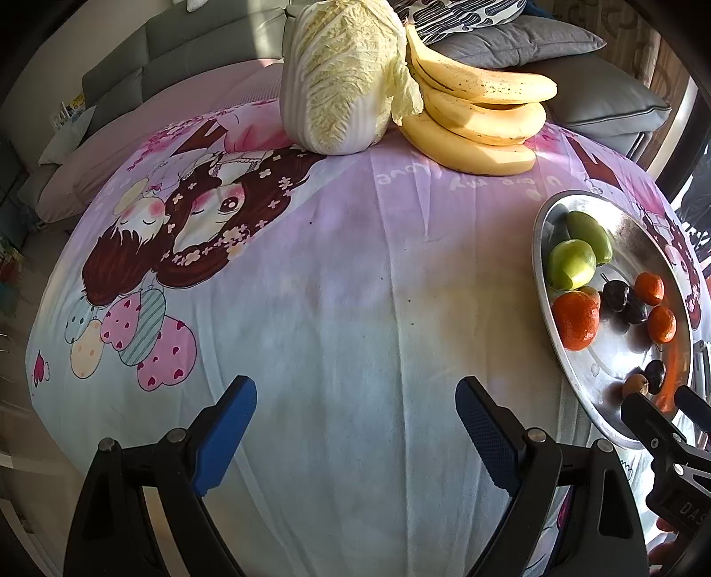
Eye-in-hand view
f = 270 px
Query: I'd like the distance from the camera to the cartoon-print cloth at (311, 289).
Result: Approx. 7.4 inches
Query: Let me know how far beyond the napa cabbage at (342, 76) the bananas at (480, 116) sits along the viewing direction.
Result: Approx. 1.4 inches
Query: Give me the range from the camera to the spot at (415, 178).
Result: Approx. 8.9 inches
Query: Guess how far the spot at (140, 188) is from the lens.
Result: Approx. 10.3 inches
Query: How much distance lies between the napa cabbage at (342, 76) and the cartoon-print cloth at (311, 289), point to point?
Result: Approx. 6.7 inches
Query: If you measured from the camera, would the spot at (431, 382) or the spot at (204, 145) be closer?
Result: The spot at (431, 382)
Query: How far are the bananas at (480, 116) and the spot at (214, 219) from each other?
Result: Approx. 10.7 inches
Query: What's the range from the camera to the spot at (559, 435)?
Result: Approx. 5.0 inches
